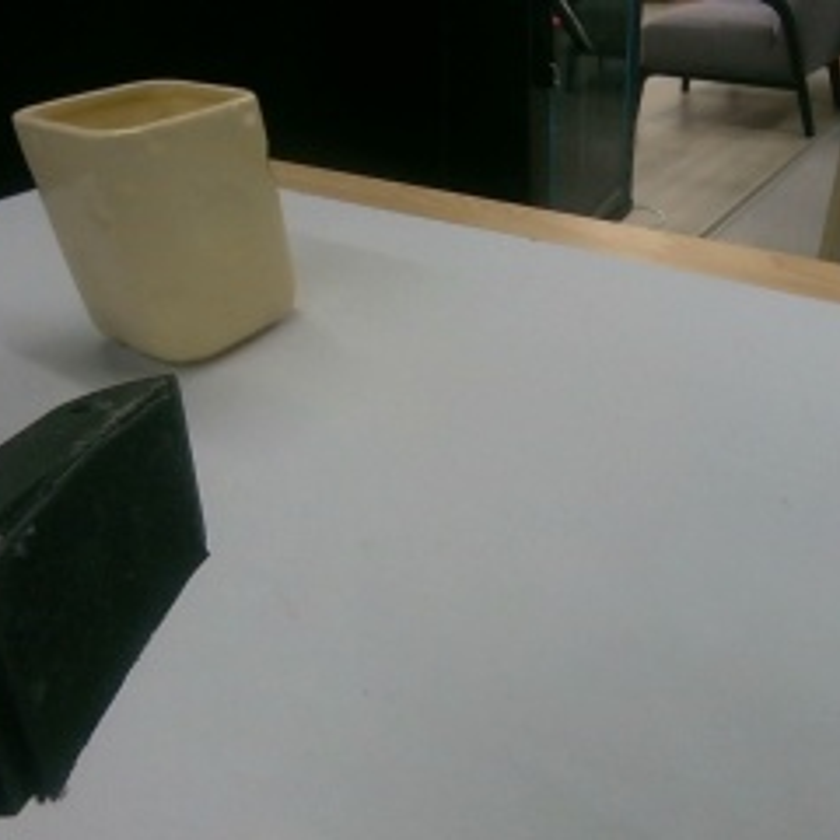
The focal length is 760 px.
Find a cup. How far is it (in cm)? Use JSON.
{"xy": [141, 148], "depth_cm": 30.0}
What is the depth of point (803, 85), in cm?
322.3
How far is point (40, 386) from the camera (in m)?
0.353
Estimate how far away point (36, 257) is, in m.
0.482
